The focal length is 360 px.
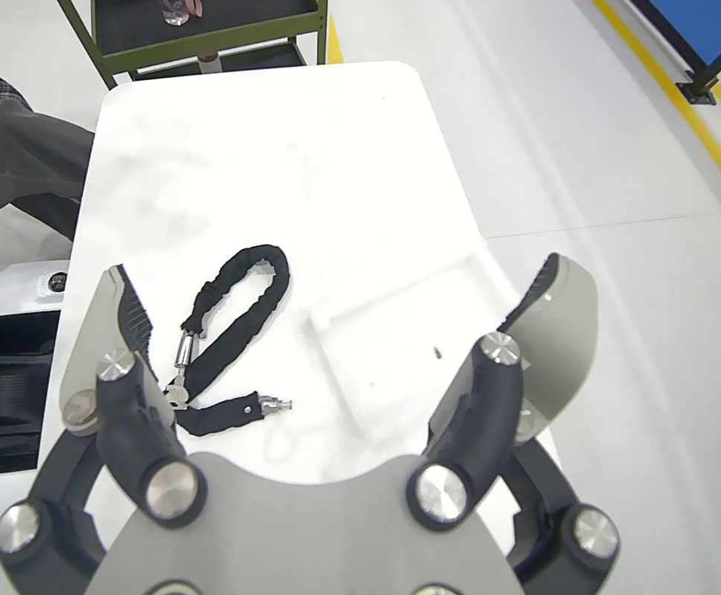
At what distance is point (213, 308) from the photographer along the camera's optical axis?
0.46m

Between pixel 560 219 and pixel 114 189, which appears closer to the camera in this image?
pixel 114 189

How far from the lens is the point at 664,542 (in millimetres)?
1056

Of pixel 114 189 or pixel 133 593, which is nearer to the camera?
pixel 133 593

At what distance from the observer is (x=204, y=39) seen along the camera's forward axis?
0.83 meters

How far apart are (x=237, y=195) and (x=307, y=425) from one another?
13.44 inches

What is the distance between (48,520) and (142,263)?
482mm

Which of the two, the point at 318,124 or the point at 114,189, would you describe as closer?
the point at 114,189

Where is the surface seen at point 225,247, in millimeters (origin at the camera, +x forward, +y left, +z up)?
(491, 198, 70)

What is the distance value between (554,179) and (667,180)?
20.77 inches

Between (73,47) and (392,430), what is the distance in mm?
2021

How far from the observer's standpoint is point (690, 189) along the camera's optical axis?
4.894ft

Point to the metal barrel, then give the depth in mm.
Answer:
(186, 351), 434 mm

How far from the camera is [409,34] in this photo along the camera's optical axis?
5.172 ft

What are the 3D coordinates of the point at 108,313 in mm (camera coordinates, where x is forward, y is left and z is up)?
(93, 71, -5)

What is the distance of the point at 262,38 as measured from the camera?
88.3 cm

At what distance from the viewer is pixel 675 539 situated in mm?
1061

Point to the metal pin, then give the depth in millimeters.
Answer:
[275,405], 426 millimeters

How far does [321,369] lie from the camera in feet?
1.50
